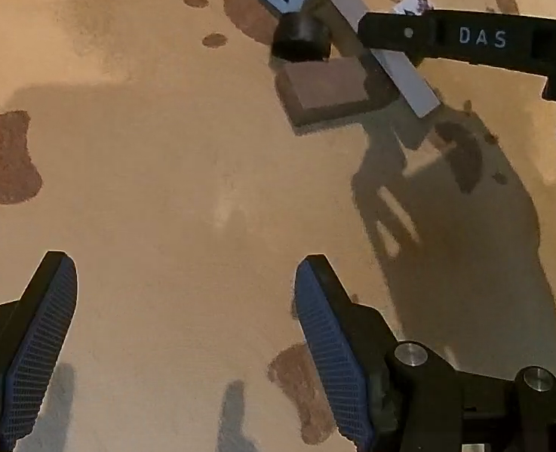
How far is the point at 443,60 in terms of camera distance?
281 mm

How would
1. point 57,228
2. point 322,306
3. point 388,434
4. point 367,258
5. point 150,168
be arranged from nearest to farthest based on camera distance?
point 388,434 → point 322,306 → point 57,228 → point 150,168 → point 367,258

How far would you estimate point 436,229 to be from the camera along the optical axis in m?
0.24

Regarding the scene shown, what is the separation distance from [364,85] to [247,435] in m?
0.17

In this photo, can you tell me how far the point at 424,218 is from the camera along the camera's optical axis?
0.24 meters

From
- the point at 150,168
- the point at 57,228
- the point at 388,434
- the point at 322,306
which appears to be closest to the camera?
the point at 388,434

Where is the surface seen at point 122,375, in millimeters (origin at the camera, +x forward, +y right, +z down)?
(169, -58, 60)

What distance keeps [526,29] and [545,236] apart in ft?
0.60

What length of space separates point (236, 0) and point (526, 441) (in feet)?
0.80

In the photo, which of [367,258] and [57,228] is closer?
[57,228]

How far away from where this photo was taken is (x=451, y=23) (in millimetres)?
155

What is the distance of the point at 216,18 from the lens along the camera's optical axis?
0.23 meters

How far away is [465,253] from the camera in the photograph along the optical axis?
0.24m

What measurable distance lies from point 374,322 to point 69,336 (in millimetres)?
123

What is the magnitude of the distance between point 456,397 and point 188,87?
18.3 cm

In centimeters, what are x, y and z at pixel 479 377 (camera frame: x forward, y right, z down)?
(8.6, 4.2, 3.2)

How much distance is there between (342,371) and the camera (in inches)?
3.63

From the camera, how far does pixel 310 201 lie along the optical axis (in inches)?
8.57

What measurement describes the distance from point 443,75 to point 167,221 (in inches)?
7.80

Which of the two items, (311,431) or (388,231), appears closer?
(311,431)

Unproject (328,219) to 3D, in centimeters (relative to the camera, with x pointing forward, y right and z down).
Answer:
(21.9, 2.4, -0.2)

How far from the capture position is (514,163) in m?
0.28
